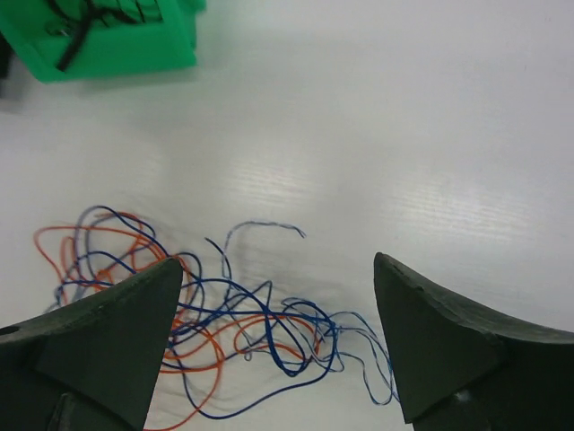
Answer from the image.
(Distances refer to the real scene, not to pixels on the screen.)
Can you estimate how far the spot at pixel [30, 262] is from the spot at pixel [178, 322]?
Answer:
about 135 mm
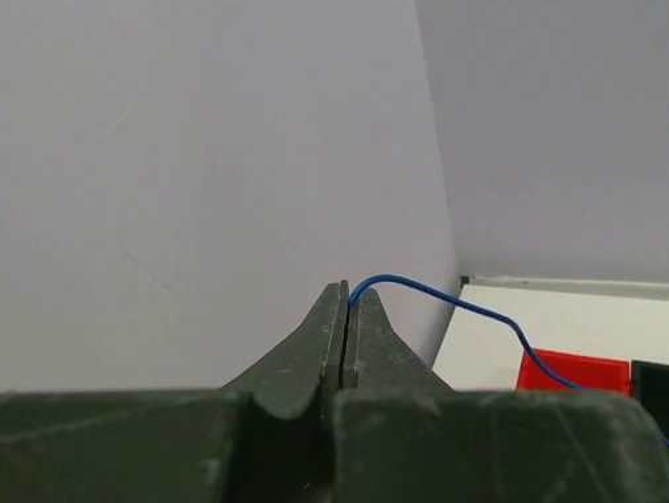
Can you estimate how far the spot at pixel [460, 365] is from the spot at pixel [455, 29]?
Answer:
about 471 mm
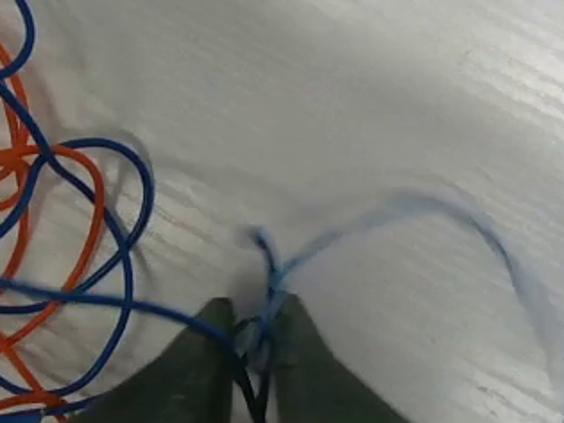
Can you estimate how far the spot at pixel [185, 110] is from the spot at pixel [373, 386]?
Answer:
about 72 mm
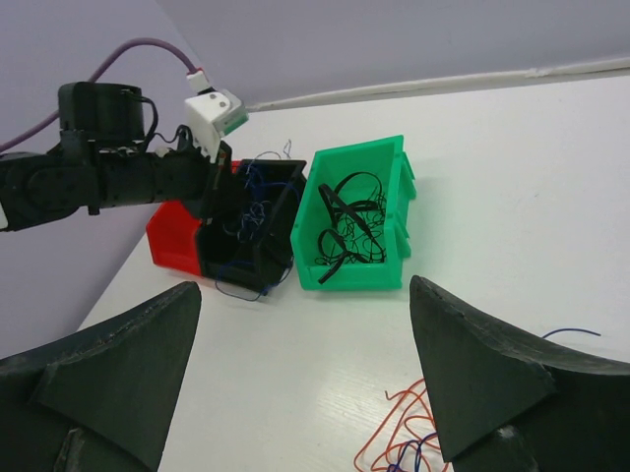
Can you estimate how far the spot at pixel [170, 354] is from the spot at pixel [56, 250]?
Answer:
about 652 mm
